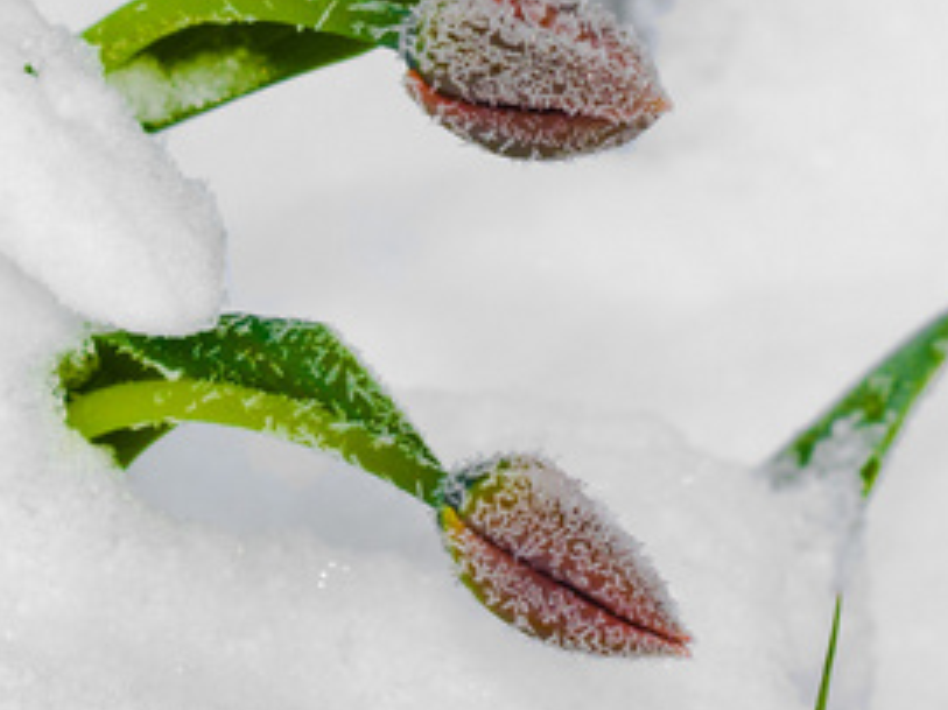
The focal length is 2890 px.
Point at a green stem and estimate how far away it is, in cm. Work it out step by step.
Pixel: (253, 417)
Edges: (75, 396), (446, 473)
Apparent size = sqrt((446 - 75)**2 + (473 - 396)**2) = 379 px
Real size ~ 5.9 cm
Depth = focal length * real size / apparent size = 2890 * 5.9 / 379 = 45.0 cm
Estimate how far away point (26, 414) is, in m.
0.461
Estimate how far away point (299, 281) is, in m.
0.585
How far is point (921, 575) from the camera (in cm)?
57.7
